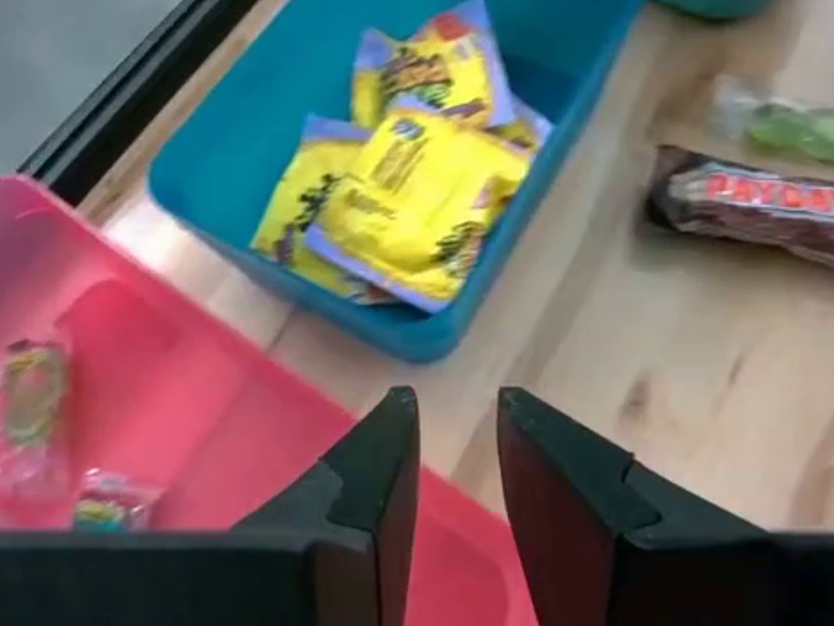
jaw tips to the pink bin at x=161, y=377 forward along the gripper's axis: 12.6 cm
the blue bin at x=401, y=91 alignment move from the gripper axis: 1.3 cm to the left; 5.9 cm up
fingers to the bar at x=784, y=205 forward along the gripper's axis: 12.3 cm
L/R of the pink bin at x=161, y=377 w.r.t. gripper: Left
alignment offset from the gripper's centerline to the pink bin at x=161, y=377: 11.6 cm to the left; 5.6 cm down
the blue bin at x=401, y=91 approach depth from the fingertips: 18.3 cm
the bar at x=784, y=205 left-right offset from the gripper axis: 13.4 cm to the right
